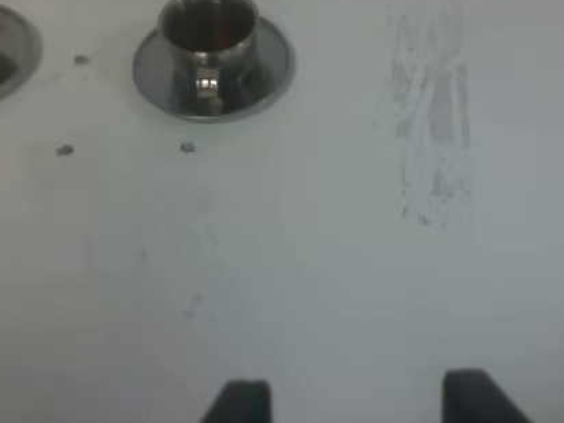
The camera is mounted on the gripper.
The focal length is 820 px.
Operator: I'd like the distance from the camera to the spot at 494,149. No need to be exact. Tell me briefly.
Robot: It's roughly 458 mm from the lens.
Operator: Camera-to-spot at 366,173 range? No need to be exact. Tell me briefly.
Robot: Somewhere near 453 mm.
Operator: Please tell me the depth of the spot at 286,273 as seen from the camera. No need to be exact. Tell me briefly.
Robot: 417 mm, roughly.
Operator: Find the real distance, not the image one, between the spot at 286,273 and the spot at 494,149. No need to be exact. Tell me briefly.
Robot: Roughly 140 mm.
